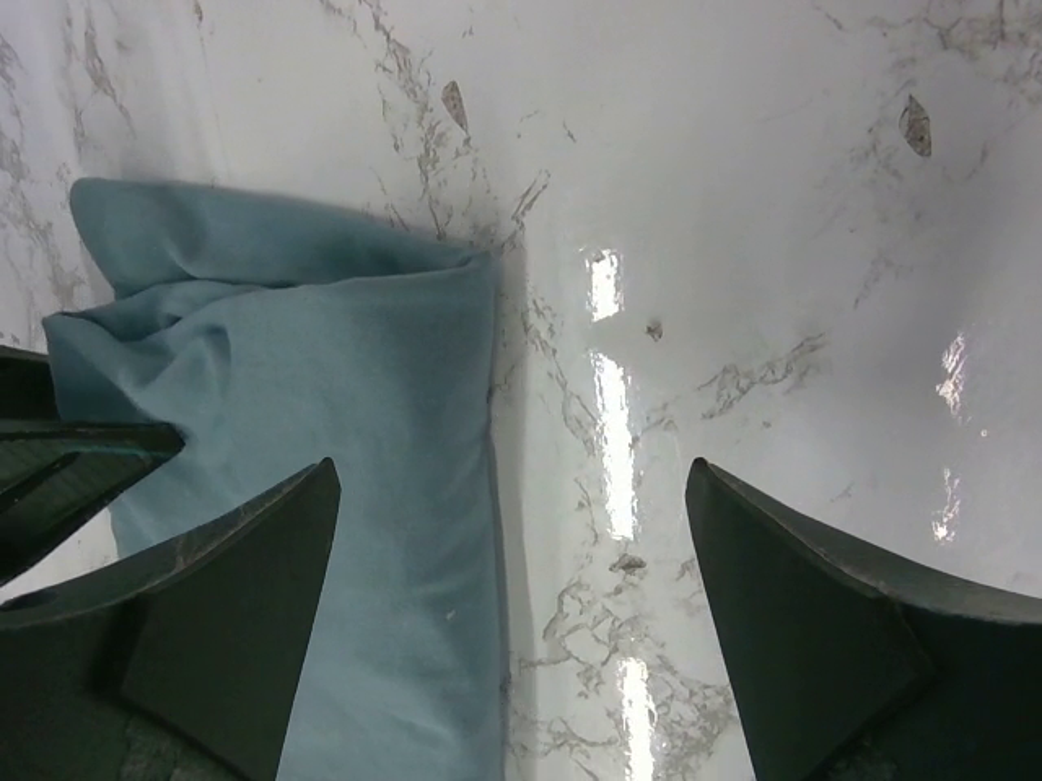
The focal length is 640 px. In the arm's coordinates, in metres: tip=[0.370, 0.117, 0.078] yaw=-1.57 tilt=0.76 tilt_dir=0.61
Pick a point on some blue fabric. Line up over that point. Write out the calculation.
Blue fabric: at (295, 332)
Spot straight below the gripper: (608, 408)
Offset right in the picture ~ -0.095 m
Offset up in the picture ~ 0.023 m
Picture right, in the arm's axes = (cos(yaw), sin(yaw)) = (cos(-1.57), sin(-1.57)) = (0.001, -1.000)
Picture up, in the arm's axes = (-sin(yaw), cos(yaw)) = (1.000, 0.001)
Move = offset right * picture right + offset up * picture up = -0.095 * (0.001, -1.000) + 0.023 * (1.000, 0.001) = (0.023, 0.095) m
Target = tip + move = (0.370, 0.117) + (0.023, 0.095) = (0.393, 0.212) m
Distance to move = sqrt(0.023**2 + 0.095**2) = 0.098 m
Already lined up (within 0.02 m)? 0.098 >= 0.02, so no
